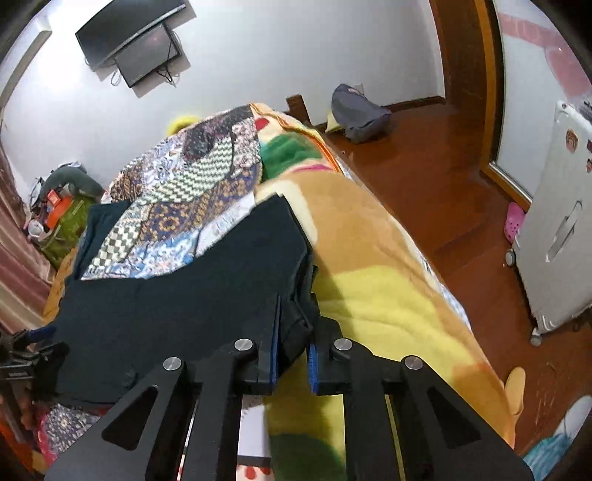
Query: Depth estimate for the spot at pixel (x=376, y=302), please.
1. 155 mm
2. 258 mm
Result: 1.
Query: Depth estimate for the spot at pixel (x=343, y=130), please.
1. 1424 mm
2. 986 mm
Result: 1.
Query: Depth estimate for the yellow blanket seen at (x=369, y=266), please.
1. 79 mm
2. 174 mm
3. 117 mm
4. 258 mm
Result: 2.
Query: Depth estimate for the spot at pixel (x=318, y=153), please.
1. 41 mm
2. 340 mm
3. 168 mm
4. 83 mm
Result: 2.
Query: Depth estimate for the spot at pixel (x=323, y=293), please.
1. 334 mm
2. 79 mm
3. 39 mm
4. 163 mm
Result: 4.
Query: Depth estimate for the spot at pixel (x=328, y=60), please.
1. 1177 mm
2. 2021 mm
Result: 1.
